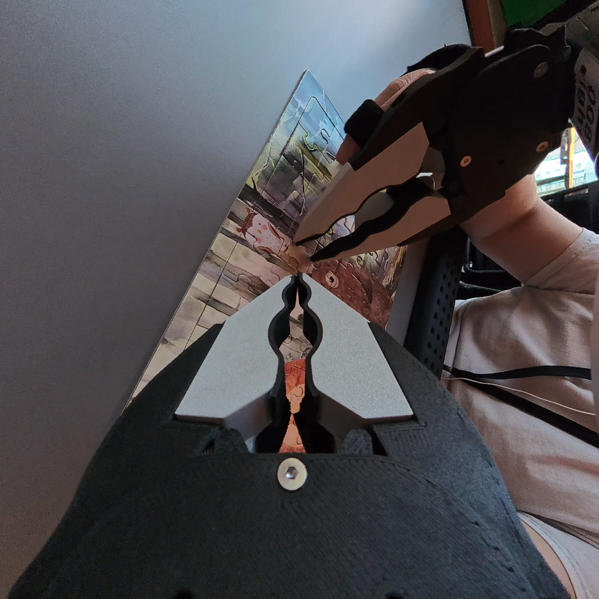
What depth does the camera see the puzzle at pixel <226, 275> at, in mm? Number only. 159
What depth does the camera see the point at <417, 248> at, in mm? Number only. 349
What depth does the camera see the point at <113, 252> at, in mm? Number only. 120
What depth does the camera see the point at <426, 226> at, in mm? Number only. 180
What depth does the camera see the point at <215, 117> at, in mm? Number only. 152
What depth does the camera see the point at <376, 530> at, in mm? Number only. 43
